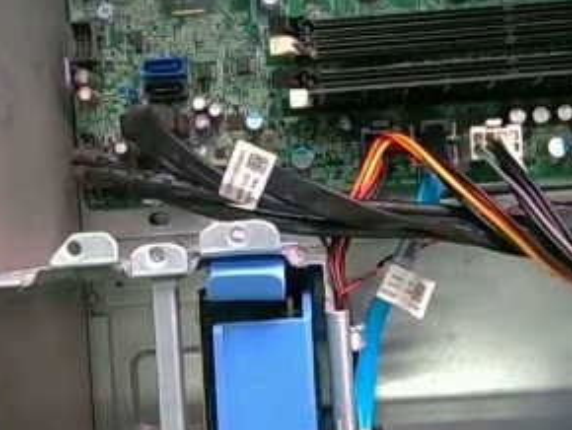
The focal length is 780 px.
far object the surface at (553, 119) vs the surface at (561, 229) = surface at (553, 119)
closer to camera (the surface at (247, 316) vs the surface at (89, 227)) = surface at (247, 316)
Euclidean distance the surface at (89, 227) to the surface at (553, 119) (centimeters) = 18.8
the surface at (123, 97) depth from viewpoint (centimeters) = 30.9
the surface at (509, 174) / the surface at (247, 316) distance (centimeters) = 13.2
